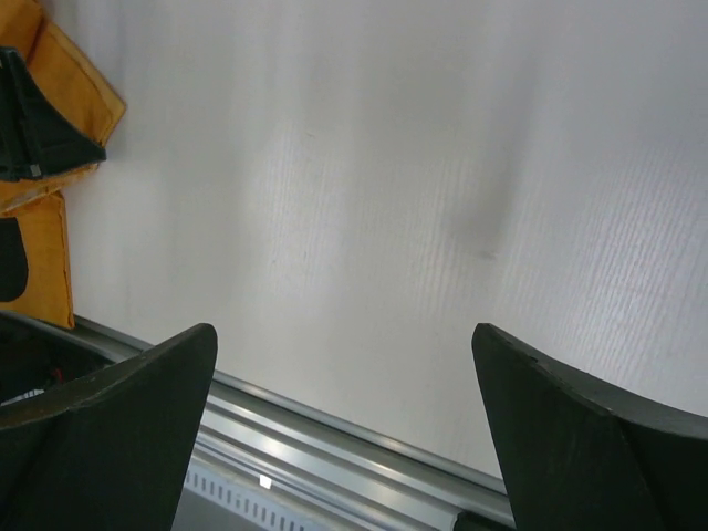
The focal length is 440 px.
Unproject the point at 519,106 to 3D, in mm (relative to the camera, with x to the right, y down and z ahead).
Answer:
(107, -105, 278)

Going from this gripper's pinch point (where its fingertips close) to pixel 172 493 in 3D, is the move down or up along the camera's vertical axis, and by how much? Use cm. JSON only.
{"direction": "down", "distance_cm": 3.9}

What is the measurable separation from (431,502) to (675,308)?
0.795ft

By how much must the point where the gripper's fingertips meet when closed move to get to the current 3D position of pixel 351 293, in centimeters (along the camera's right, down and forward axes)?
(0.2, 0.0, 20.5)

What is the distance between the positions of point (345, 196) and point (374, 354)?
5.13 inches

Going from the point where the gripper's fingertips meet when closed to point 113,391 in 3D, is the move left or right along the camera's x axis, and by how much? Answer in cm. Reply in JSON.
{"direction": "left", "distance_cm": 4.4}

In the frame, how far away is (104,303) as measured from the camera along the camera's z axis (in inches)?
18.70

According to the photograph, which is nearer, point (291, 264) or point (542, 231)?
point (542, 231)

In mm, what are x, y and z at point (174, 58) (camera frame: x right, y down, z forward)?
(-156, -183, 373)

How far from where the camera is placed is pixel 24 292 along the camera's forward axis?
1.726ft

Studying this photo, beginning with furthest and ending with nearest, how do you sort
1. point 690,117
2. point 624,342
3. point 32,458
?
point 624,342, point 690,117, point 32,458

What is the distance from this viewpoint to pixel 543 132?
27.6cm

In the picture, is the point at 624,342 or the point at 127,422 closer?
the point at 127,422

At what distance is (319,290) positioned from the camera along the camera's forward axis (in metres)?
0.365

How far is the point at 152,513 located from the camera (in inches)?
3.99

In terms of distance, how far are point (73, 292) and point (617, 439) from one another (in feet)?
1.829

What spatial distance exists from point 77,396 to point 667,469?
0.327ft

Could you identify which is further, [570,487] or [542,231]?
[542,231]

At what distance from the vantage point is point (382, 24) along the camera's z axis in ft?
0.984

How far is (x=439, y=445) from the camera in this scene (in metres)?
0.351

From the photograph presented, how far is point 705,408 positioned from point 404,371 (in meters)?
0.199

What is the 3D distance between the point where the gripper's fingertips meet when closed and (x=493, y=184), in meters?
0.192

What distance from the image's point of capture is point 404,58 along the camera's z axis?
0.981ft

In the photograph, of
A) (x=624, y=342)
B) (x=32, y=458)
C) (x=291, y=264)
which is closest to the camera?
(x=32, y=458)

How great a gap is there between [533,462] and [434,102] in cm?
25.4

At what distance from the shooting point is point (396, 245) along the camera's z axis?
330 mm

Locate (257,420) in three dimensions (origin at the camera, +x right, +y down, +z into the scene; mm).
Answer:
(-95, 149, 425)
